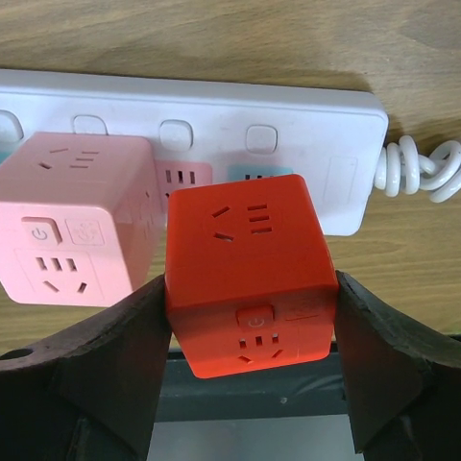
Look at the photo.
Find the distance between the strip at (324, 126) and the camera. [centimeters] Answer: Seen from the camera, the strip at (324, 126) lies at a depth of 18.6 cm.
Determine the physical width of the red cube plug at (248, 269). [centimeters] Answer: The span of the red cube plug at (248, 269) from edge to edge is 5.7 cm.
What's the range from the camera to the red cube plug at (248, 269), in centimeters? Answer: The red cube plug at (248, 269) has a depth from the camera of 13.0 cm.
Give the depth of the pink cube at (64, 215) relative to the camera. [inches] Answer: From where the picture was taken, the pink cube at (64, 215) is about 5.7 in away.
